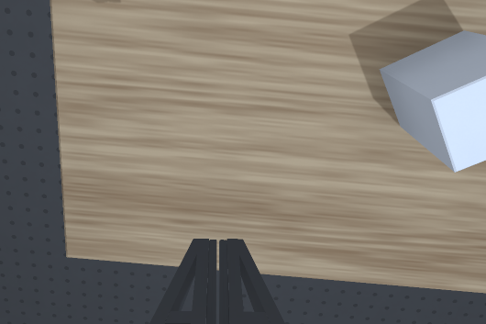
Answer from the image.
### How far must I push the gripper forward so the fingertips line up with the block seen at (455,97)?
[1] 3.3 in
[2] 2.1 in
[1]

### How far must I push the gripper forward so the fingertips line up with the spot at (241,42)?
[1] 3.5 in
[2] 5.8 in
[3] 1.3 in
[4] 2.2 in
[2]

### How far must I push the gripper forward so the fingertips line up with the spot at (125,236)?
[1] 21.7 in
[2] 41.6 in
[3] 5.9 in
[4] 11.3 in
[3]

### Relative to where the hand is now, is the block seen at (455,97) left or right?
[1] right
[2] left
[1]

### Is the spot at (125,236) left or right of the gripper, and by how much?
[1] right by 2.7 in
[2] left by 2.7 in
[2]

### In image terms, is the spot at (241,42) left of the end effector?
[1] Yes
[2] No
[2]

